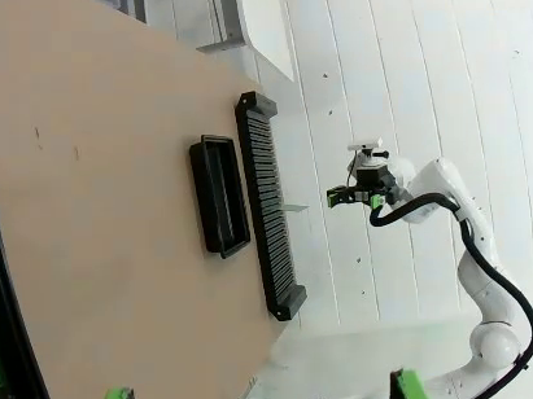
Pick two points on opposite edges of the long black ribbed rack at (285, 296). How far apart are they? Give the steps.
Actual size ≈ 47.0 cm
Edges: (252, 93), (289, 319)
Size in the image = √((289 - 252)² + (319 - 93)²) = 229 px
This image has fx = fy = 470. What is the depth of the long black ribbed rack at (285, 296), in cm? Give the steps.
Depth = focal length · actual size / size in the image = 470 · 47.0 / 229 = 96.5 cm
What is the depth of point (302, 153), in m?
2.11
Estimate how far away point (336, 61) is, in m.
1.98
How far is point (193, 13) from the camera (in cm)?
211.2
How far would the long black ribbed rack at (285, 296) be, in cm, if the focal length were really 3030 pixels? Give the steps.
Depth = focal length · actual size / size in the image = 3030 · 47.0 / 229 = 621.9 cm
